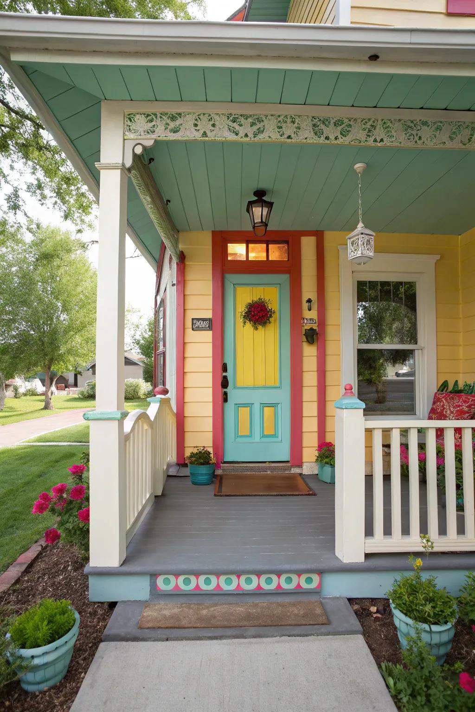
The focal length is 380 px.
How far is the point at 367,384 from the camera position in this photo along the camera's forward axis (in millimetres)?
3988

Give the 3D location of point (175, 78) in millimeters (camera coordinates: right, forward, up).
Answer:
(-328, 1993, 1464)

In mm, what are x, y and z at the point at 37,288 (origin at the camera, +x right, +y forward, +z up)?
(-7127, 13516, 2425)

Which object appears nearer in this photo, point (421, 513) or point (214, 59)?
point (214, 59)

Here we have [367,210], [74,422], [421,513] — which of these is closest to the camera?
[421,513]

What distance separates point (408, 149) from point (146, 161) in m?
1.77

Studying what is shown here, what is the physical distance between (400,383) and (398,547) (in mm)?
2255

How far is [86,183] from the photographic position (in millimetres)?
2883

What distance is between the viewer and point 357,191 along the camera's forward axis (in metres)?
3.11

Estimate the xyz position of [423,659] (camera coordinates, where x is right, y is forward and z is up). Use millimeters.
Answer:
(724, 1477, -1184)

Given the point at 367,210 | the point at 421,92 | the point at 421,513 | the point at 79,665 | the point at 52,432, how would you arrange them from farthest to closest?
1. the point at 52,432
2. the point at 367,210
3. the point at 421,513
4. the point at 421,92
5. the point at 79,665

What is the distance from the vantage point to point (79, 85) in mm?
2018

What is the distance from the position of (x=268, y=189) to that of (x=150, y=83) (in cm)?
128

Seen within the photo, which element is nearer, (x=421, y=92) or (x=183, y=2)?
(x=421, y=92)

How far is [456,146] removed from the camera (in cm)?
230

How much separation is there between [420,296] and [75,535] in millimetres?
3807

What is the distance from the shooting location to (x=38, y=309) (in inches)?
531

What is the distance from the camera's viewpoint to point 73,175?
249 inches

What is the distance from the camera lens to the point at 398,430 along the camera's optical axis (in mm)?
2170

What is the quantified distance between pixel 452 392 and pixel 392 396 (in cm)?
57

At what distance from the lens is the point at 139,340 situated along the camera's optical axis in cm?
2364

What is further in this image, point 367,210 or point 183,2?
point 183,2

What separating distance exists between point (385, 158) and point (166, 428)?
2868 millimetres
